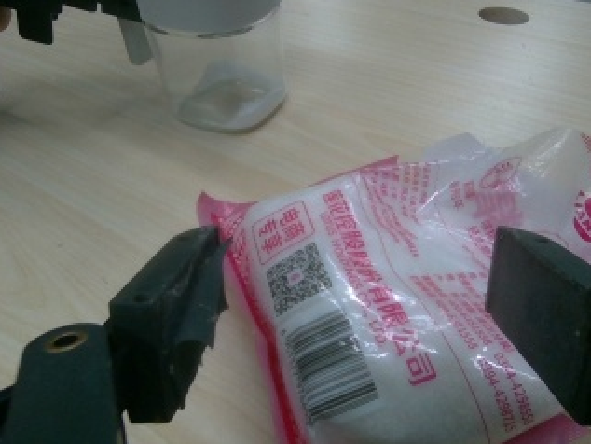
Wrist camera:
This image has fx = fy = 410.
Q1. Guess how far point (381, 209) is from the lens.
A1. Approx. 16.4 cm

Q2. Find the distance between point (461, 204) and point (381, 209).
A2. Approx. 3.4 cm

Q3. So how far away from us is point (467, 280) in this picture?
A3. Approx. 14.3 cm

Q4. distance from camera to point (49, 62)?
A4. Approx. 37.3 cm

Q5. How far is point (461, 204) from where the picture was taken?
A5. Approx. 16.4 cm

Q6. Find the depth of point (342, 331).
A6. Approx. 11.8 cm

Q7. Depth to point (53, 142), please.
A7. Approx. 28.3 cm

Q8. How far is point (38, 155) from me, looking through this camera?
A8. Approx. 27.2 cm

